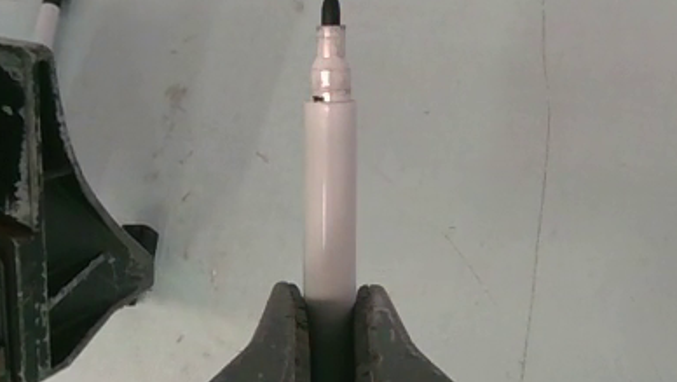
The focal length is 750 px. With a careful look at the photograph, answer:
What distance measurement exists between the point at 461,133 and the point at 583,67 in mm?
57

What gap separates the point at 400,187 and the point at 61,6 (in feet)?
0.679

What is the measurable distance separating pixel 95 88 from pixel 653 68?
0.825 ft

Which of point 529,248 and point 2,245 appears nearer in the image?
point 2,245

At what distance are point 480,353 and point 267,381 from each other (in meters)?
0.195

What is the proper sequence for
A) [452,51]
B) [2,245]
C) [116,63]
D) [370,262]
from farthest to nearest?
1. [116,63]
2. [452,51]
3. [370,262]
4. [2,245]

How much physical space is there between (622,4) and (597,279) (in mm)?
121

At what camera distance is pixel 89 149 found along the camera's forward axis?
0.350 metres

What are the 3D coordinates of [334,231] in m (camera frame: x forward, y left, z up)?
(0.125, 0.001, -0.007)

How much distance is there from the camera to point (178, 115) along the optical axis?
34.6 centimetres

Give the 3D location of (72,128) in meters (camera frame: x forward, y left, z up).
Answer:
(0.357, 0.126, 0.030)

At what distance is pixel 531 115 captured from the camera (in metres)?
0.308

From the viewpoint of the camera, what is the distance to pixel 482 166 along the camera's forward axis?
1.001ft

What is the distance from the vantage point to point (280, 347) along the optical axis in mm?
108

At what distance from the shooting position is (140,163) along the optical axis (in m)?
0.341

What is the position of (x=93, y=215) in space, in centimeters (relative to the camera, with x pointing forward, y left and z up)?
(25.0, 8.1, -0.8)

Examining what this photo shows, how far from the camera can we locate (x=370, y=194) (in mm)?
311

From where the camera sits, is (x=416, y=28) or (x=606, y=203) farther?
(x=416, y=28)

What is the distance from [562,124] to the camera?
0.998ft

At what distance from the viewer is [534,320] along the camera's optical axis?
0.278 metres

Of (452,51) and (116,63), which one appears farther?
(116,63)

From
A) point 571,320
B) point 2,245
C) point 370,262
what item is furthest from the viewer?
point 370,262
